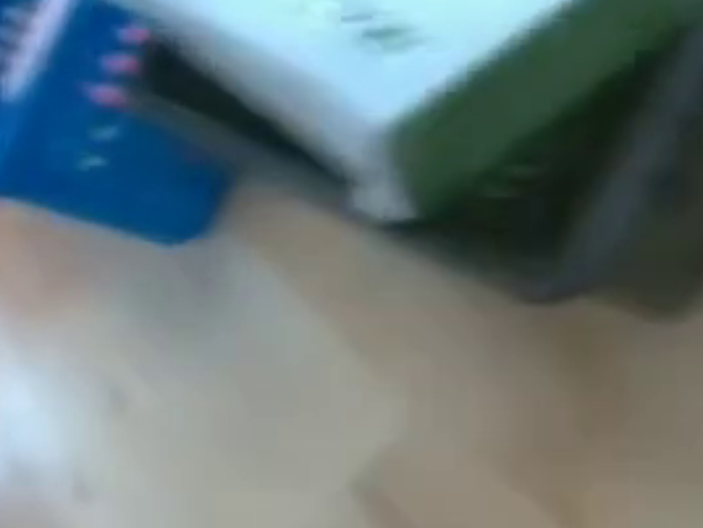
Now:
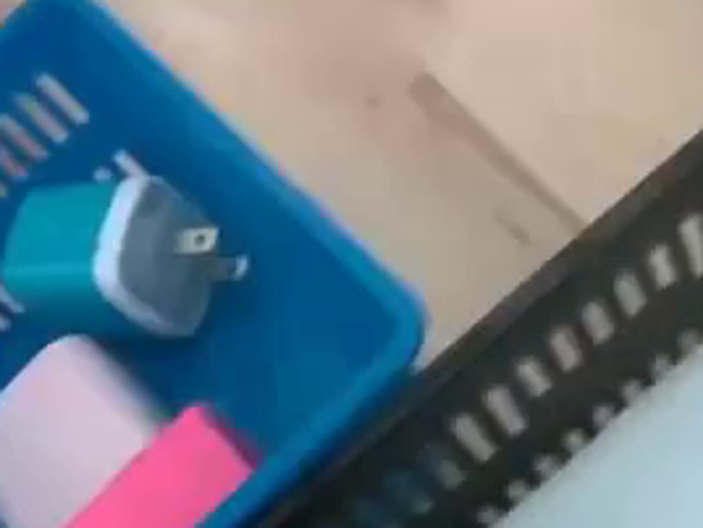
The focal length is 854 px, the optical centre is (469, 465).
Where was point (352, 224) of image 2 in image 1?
out of view
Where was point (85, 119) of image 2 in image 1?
out of view
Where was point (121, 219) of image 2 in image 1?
out of view
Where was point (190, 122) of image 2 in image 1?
out of view
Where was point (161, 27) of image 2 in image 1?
out of view
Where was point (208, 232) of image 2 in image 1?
out of view
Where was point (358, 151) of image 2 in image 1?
out of view
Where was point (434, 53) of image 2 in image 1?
out of view
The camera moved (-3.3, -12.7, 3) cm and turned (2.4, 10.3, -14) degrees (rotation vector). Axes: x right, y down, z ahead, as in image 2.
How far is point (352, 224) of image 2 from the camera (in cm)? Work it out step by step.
Same point in image 1: out of view, so can't triangulate
Depth ≈ 22.4 cm
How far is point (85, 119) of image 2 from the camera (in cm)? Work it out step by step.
Same point in image 1: out of view, so can't triangulate
Depth ≈ 21.0 cm
